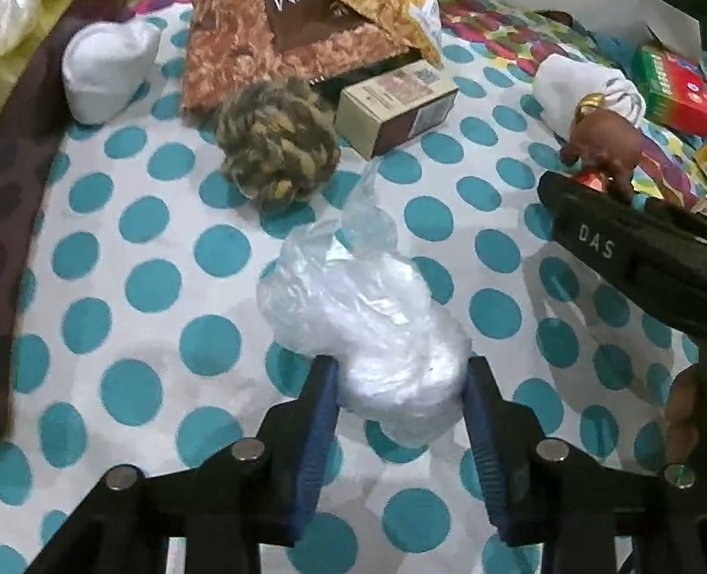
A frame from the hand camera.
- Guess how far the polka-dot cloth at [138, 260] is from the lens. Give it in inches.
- About 6.5 in.
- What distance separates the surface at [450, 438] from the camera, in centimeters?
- Roughly 15.2 cm from the viewpoint.
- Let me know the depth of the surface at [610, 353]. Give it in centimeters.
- Maybe 17.9 cm.
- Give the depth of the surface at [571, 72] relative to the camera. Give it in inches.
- Approximately 8.4 in.
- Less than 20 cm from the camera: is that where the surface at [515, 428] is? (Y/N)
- Y
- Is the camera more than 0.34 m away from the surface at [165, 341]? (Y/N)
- N
